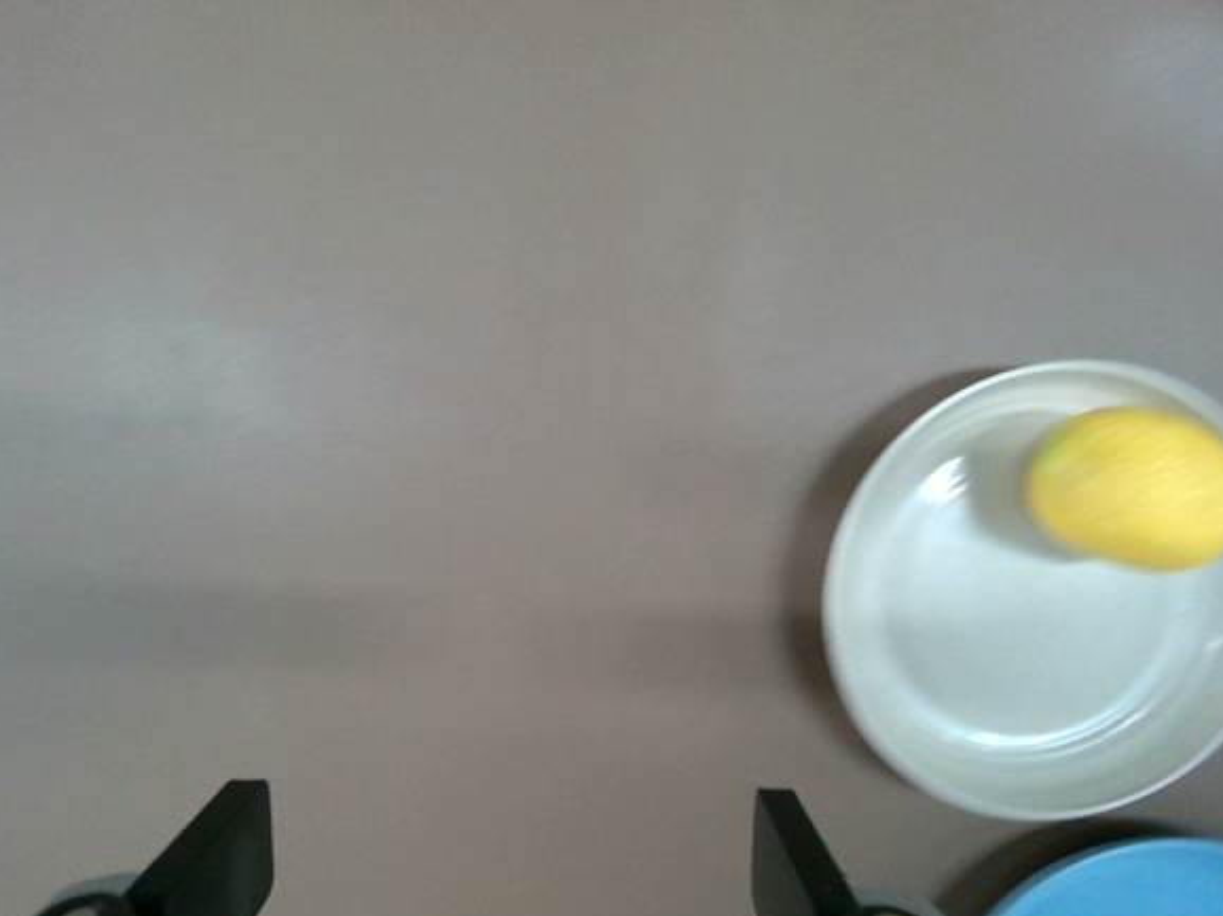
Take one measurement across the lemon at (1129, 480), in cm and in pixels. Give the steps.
Physical size: about 6.0 cm
Opposite edges: (1129, 407), (1129, 563)
Size in pixels = 563 - 407 = 156 px
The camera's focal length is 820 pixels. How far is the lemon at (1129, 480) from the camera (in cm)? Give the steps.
Depth = focal length * physical size / size in pixels = 820 * 6.0 / 156 = 31.5 cm
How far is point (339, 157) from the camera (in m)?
0.342
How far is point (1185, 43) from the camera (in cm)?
34.2
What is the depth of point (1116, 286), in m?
0.353
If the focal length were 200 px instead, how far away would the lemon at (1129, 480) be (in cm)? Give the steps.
Depth = focal length * physical size / size in pixels = 200 * 6.0 / 156 = 7.7 cm
